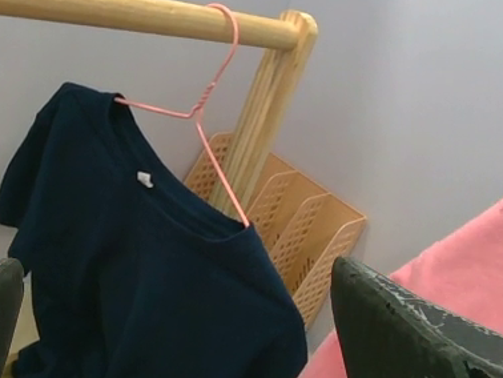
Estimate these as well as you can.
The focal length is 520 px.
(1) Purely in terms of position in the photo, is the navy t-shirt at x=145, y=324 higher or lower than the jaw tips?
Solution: lower
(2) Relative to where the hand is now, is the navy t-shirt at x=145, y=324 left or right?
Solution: left
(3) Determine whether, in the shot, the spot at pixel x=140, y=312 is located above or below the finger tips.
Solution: below
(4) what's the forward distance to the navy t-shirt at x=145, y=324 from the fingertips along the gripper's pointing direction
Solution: 18.4cm
